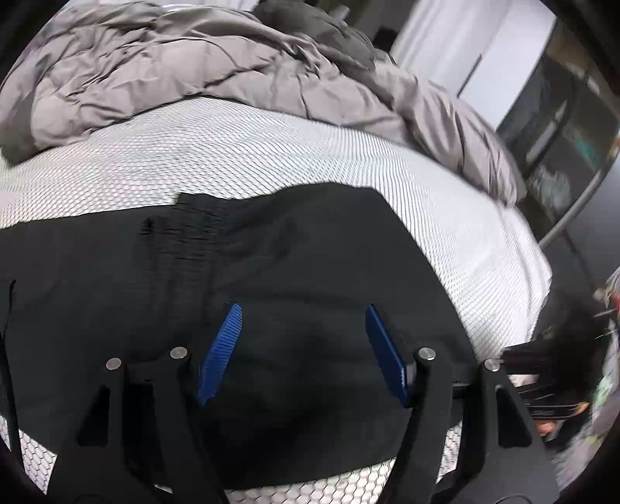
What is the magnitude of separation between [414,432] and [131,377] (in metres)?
0.088

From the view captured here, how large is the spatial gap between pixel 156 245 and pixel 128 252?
3.6cm

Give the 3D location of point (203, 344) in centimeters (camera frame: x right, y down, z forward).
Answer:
(-3.9, 3.8, 8.4)

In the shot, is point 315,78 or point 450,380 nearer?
point 450,380

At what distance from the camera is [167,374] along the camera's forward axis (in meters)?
0.062

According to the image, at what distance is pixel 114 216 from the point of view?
9.29 inches

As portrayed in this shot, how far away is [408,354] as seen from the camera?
3.06 inches

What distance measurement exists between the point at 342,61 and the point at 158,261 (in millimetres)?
722

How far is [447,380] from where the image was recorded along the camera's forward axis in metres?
0.059

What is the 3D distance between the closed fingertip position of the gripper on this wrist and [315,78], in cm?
64.1

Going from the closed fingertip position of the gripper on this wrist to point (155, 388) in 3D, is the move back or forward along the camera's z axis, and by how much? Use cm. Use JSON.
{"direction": "back", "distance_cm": 7.6}

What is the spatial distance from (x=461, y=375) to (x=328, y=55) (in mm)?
793

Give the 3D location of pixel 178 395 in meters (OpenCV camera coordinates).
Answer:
(-0.037, 0.044, 0.054)

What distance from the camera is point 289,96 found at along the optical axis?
0.522 m

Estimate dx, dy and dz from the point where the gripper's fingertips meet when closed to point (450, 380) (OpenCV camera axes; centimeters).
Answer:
(4.9, 0.9, -7.1)

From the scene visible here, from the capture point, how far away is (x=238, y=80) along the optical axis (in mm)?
470

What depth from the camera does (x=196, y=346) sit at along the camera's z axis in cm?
8.2

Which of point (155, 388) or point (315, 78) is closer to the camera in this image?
point (155, 388)

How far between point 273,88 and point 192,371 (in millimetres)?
635

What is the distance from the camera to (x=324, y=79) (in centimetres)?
54.4

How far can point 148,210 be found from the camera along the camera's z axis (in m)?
0.257

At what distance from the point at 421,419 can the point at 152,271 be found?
9.85 inches

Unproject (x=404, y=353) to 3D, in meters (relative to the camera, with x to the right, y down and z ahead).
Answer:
(0.038, 0.040, 0.079)
